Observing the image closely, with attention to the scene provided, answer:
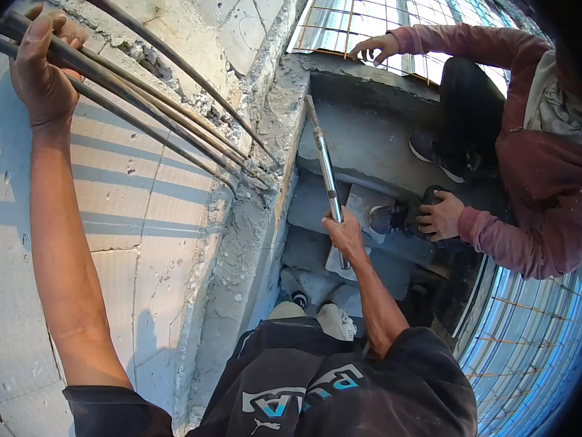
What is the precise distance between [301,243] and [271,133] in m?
0.620

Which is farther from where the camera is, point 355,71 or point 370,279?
point 355,71

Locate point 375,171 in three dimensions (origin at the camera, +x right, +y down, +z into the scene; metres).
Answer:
(0.307, -0.170, 0.758)

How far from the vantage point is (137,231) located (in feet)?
1.077

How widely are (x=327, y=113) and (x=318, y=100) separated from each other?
69 mm

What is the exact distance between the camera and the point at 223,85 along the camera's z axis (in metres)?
0.448

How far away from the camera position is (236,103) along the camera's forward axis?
0.539 m

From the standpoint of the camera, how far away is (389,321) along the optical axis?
37.2cm

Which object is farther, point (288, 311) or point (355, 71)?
point (288, 311)

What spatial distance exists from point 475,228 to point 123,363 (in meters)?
0.794

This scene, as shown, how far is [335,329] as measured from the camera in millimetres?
644

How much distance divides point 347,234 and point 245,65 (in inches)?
20.60

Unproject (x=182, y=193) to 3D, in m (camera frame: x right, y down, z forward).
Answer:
(-0.230, -0.056, 0.435)

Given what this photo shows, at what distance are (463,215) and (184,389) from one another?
104.3 centimetres

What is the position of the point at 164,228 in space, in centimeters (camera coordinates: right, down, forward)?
(-25.6, 1.8, 40.2)

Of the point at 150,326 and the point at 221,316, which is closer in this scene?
the point at 150,326

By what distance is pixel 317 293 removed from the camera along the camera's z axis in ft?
4.179

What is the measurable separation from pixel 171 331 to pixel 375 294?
53.3 centimetres

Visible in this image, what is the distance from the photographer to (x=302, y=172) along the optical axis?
0.973 metres

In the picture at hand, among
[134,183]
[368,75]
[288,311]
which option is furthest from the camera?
[288,311]

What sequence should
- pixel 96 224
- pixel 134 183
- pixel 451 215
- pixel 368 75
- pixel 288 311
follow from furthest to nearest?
pixel 288 311
pixel 368 75
pixel 451 215
pixel 134 183
pixel 96 224

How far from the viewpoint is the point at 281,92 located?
0.664 m

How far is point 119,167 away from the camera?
0.257 meters
